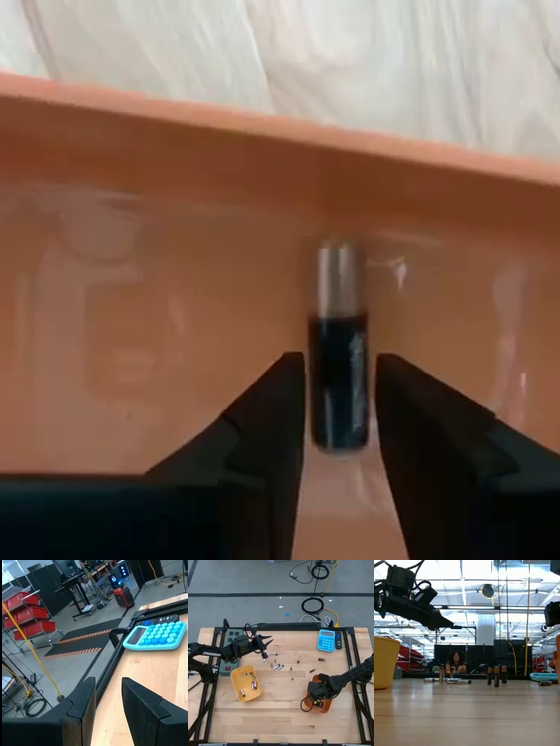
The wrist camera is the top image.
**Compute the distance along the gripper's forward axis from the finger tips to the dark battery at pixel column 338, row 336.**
1.0 cm

